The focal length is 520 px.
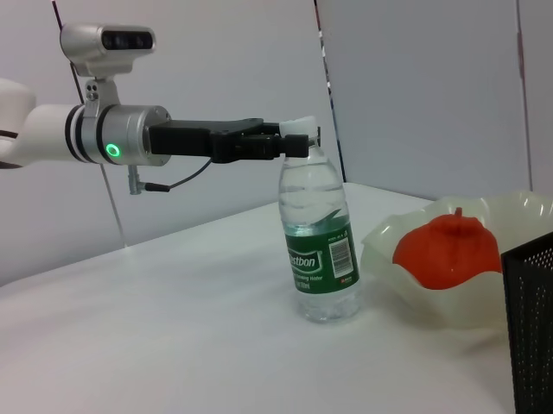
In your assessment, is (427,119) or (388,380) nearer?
(388,380)

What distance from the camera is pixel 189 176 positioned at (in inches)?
34.01

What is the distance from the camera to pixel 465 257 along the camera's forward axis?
0.446 m

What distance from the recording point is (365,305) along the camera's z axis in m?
0.495

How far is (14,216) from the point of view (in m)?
0.769

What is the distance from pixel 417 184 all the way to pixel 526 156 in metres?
0.205

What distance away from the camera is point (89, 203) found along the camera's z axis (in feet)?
2.653

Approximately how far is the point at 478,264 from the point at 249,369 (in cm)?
21.0

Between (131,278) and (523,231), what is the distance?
1.548 feet

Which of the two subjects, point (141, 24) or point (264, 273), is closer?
point (264, 273)

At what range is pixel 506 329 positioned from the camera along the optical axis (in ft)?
1.355

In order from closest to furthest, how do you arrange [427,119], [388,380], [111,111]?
[388,380] → [111,111] → [427,119]

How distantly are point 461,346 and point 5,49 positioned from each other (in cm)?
67.9

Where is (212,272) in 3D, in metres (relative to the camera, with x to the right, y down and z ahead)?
(-0.086, 0.081, 0.652)

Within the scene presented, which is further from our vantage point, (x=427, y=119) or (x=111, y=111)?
(x=427, y=119)

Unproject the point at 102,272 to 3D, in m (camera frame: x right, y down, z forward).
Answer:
(-0.251, 0.091, 0.735)

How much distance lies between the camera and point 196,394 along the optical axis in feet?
1.335

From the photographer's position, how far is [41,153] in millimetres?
491

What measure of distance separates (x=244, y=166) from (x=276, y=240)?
21.3 centimetres

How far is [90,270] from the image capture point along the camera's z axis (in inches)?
29.64

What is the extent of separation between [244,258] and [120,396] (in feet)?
0.929

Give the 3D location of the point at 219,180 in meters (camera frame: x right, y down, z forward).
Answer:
(-0.107, -0.047, 0.885)

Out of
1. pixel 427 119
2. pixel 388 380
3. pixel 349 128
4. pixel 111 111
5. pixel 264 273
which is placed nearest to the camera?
pixel 388 380
